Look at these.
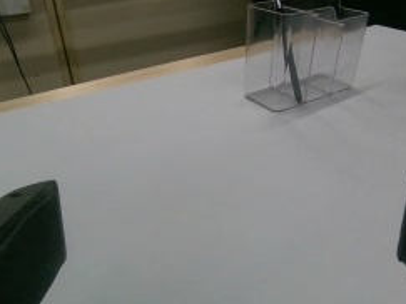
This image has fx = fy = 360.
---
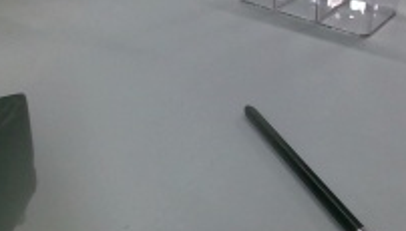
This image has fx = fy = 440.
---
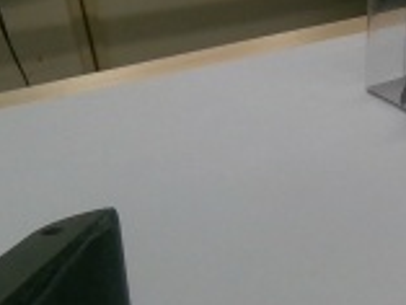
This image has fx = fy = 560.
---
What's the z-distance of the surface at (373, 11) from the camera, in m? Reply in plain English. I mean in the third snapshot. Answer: That's 0.385 meters.
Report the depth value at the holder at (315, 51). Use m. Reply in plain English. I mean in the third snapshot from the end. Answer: It's 0.379 meters away.
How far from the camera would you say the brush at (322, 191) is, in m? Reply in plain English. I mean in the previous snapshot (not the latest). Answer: The camera is 0.207 meters from the brush at (322, 191).
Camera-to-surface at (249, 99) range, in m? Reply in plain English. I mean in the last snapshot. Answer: Close to 0.426 meters.
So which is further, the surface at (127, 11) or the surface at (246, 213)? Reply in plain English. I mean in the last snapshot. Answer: Farther: the surface at (127, 11)
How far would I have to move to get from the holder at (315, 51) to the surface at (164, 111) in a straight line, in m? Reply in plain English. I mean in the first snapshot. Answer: Around 0.169 meters.
